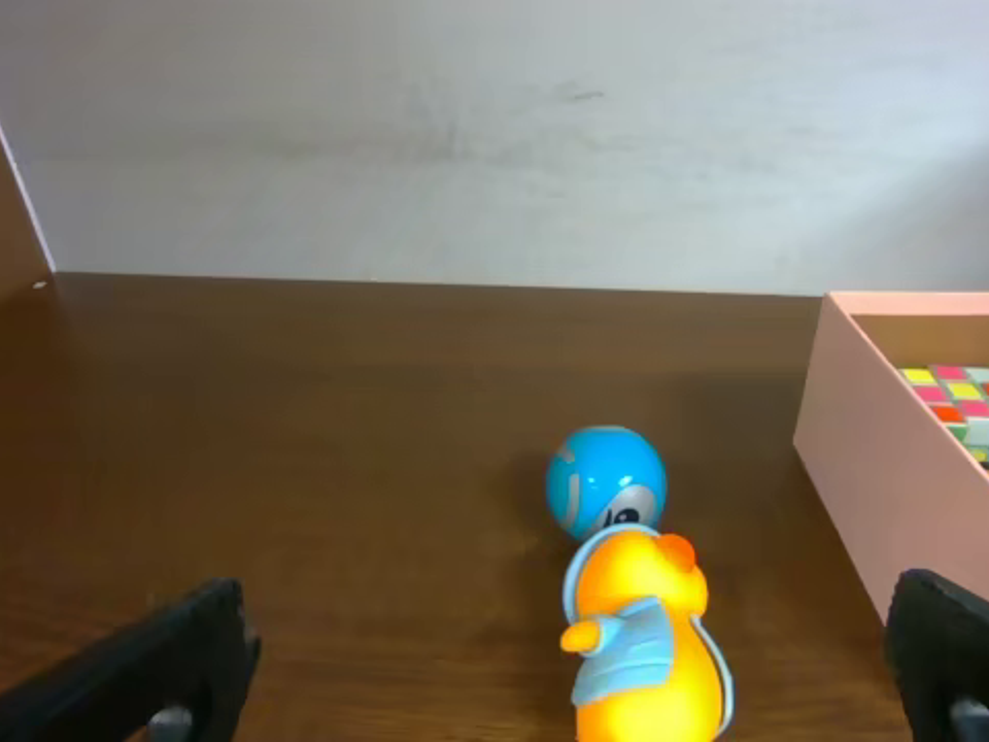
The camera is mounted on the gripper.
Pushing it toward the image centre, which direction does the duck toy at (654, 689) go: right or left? left
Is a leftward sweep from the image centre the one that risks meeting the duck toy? no
